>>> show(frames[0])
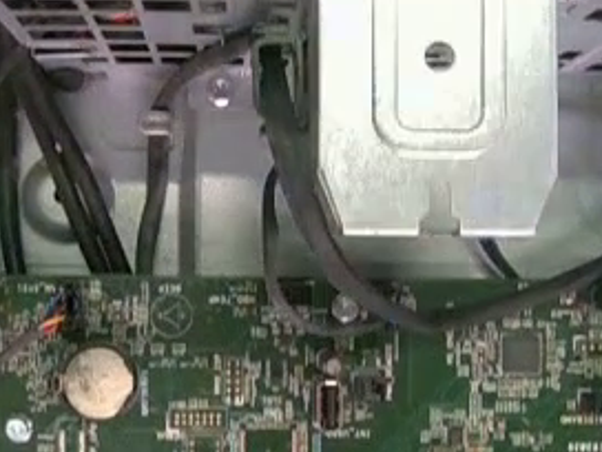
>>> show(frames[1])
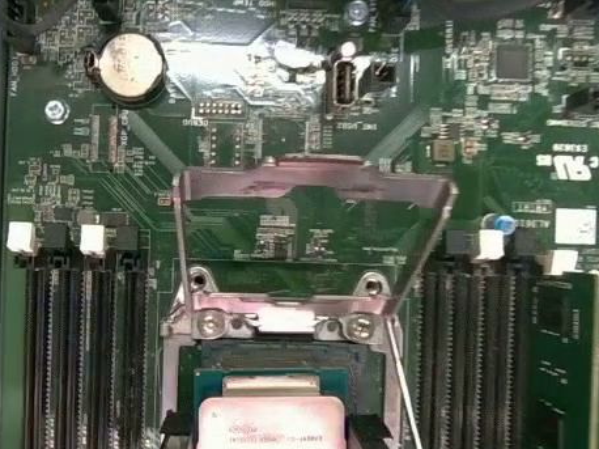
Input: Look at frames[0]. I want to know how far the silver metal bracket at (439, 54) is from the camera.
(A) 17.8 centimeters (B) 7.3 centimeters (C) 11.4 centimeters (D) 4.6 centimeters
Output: A
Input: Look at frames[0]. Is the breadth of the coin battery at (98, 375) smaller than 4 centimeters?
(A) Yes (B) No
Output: A
